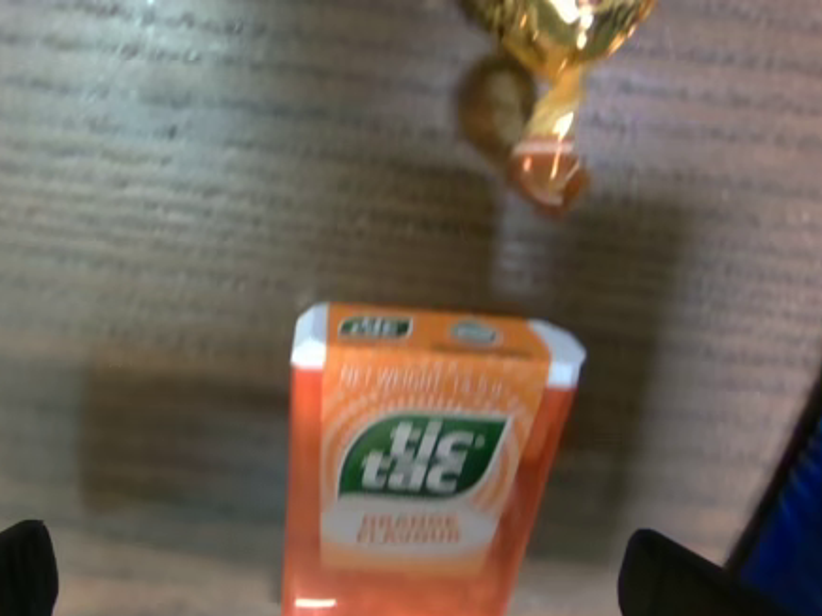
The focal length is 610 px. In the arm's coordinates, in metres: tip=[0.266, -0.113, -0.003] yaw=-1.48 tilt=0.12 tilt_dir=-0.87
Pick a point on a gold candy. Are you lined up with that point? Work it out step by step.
Gold candy: pixel (560, 34)
Going straight down, the gripper lands at: (325, 566)
Offset right in the picture ≈ 0.027 m
Offset up in the picture ≈ 0.075 m
Picture right, in the arm's axes = (cos(yaw), sin(yaw)) = (cos(-1.48), sin(-1.48)) = (0.091, -0.996)
Picture up, in the arm's axes = (-sin(yaw), cos(yaw)) = (0.996, 0.091)
Move = offset right · picture right + offset up · picture up = 0.027 · (0.091, -0.996) + 0.075 · (0.996, 0.091) = (0.077, -0.020) m
New position = tip + move = (0.266, -0.113) + (0.077, -0.020) = (0.343, -0.133) m
Length of the move = √(0.077² + (-0.020)²) = 0.080 m
Lined up (within 0.02 m)? 0.080 ≥ 0.02, so no
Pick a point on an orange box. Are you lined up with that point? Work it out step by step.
Orange box: pixel (432, 392)
Going straight down, the gripper lands at: (325, 566)
Offset right in the picture ≈ 0.014 m
Offset up in the picture ≈ 0.033 m
Picture right, in the arm's axes = (cos(yaw), sin(yaw)) = (cos(-1.48), sin(-1.48)) = (0.091, -0.996)
Picture up, in the arm's axes = (-sin(yaw), cos(yaw)) = (0.996, 0.091)
Move = offset right · picture right + offset up · picture up = 0.014 · (0.091, -0.996) + 0.033 · (0.996, 0.091) = (0.034, -0.011) m
New position = tip + move = (0.266, -0.113) + (0.034, -0.011) = (0.300, -0.124) m
Length of the move = √(0.034² + (-0.011)²) = 0.036 m
Lined up (within 0.02 m)? 0.036 ≥ 0.02, so no
